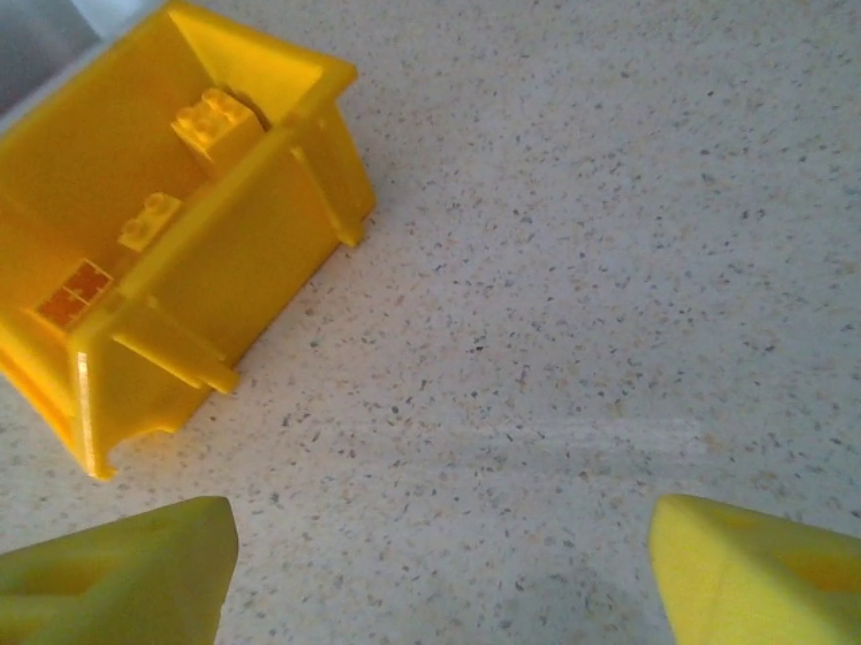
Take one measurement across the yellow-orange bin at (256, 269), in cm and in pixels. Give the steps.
True size ≈ 13.6 cm
Opposite edges: (65, 82), (265, 327)
Apparent size = √((265 − 65)² + (327 − 82)²) = 316 px
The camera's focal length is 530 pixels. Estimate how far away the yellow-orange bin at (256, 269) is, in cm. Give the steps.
Distance from the camera = focal length × true size / apparent size = 530 × 13.6 / 316 = 22.8 cm
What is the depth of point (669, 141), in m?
0.254
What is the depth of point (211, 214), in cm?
17.8
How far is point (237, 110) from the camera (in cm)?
25.4
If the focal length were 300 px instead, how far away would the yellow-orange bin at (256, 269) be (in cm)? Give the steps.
Distance from the camera = focal length × true size / apparent size = 300 × 13.6 / 316 = 12.9 cm
